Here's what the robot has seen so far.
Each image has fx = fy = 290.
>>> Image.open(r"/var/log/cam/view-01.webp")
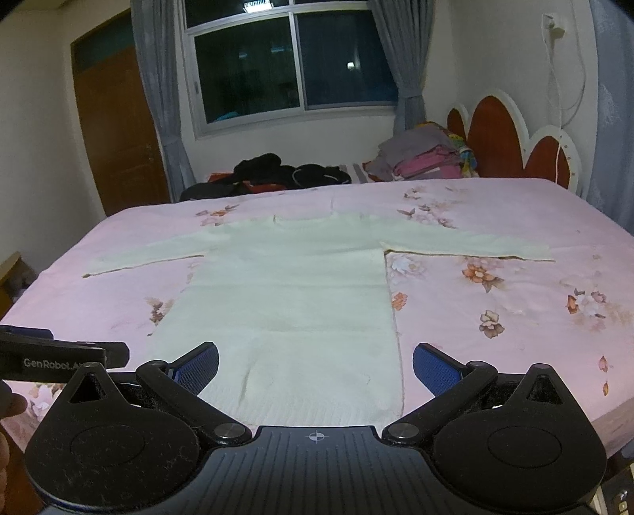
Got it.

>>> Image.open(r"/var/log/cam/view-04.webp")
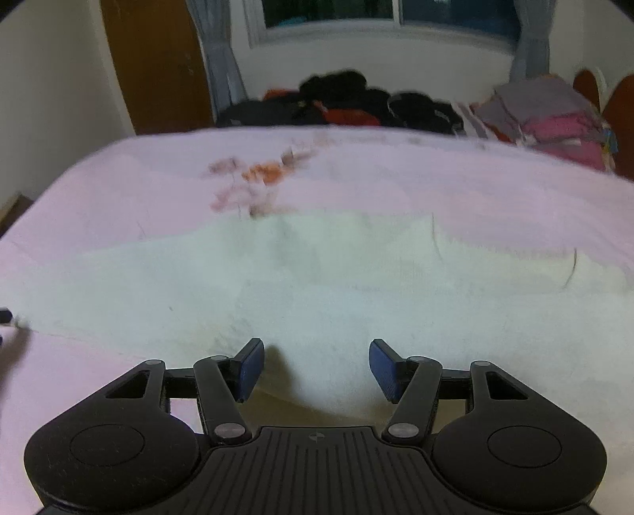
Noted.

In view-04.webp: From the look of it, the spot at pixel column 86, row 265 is 25 centimeters from the camera.
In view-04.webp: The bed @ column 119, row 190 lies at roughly 35 centimeters from the camera.
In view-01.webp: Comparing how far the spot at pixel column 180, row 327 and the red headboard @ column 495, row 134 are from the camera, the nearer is the spot at pixel column 180, row 327.
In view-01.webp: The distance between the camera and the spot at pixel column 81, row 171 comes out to 208 centimeters.
